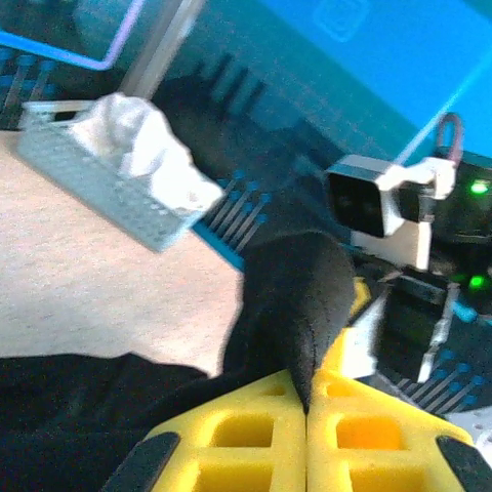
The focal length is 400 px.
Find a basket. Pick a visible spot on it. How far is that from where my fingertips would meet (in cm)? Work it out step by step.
Where the fingertips would meet: pixel (306, 392), depth: about 9.3 cm
Basket: pixel (118, 197), depth: about 61.3 cm
Ahead = object depth - fingertip depth = 61.3 - 9.3 = 52.0 cm
Right of the fingertips: about -28.3 cm
Down from the fingertips: about -10.8 cm
Total distance = sqrt(ahead^2 + right^2 + down^2) = sqrt(52.0^2 + (-28.3)^2 + (-10.8)^2) = 60.2 cm
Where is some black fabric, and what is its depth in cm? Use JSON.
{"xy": [58, 419], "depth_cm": 33.6}
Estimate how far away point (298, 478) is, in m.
0.054
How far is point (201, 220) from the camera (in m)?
0.840
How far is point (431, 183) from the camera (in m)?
0.234
